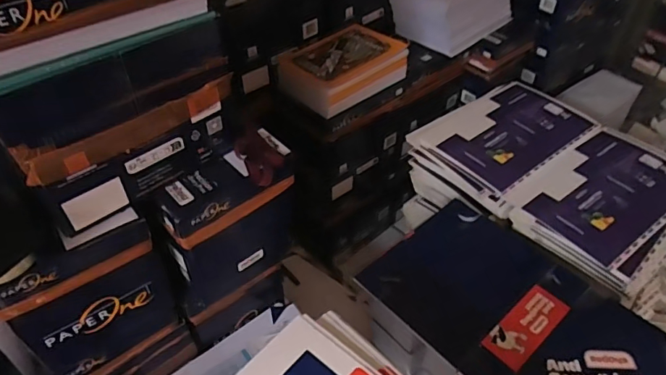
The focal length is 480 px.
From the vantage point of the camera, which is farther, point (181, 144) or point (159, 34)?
point (181, 144)

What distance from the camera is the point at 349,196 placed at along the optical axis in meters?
1.551

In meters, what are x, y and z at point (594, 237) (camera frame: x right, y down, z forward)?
(0.593, 0.114, 1.080)

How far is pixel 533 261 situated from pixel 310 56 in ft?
2.531

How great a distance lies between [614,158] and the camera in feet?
4.192

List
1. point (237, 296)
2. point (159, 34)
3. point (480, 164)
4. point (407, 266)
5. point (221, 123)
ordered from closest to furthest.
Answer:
point (159, 34) → point (221, 123) → point (237, 296) → point (407, 266) → point (480, 164)

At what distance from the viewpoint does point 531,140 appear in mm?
1313

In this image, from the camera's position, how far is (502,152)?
128.8cm

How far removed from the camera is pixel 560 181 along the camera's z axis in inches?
47.06

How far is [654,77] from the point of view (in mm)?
2235

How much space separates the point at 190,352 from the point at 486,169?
0.843 m

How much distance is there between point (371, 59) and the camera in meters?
1.300

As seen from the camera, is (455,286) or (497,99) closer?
(455,286)

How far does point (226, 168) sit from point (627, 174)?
103.5cm

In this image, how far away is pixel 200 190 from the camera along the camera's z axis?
0.765 meters

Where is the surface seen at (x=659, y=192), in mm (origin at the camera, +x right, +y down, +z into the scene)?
(812, 14, 1187)

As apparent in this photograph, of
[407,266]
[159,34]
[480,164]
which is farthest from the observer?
[480,164]

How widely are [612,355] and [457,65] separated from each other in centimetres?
94.4

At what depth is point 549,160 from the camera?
4.147 ft

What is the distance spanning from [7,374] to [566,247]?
1.169 meters

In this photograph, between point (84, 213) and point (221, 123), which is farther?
point (221, 123)

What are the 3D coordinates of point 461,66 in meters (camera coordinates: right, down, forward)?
(0.426, -0.400, 1.581)

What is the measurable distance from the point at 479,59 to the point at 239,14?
0.805 meters
